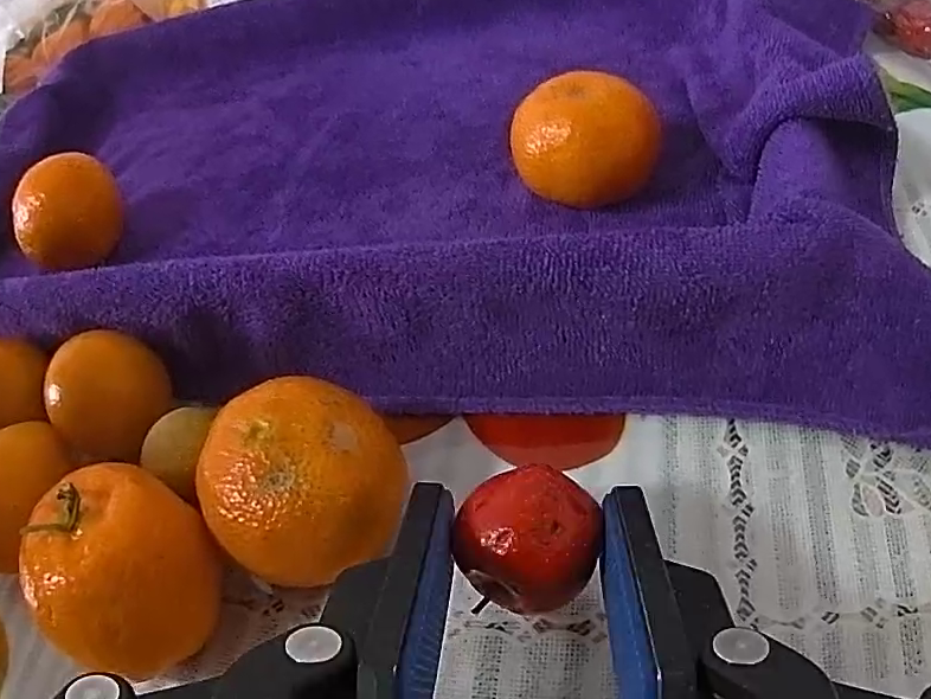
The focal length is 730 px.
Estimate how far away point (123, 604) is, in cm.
10.8
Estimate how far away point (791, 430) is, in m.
0.148
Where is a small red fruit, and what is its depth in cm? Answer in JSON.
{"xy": [528, 538], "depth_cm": 10.5}
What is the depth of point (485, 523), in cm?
10.8
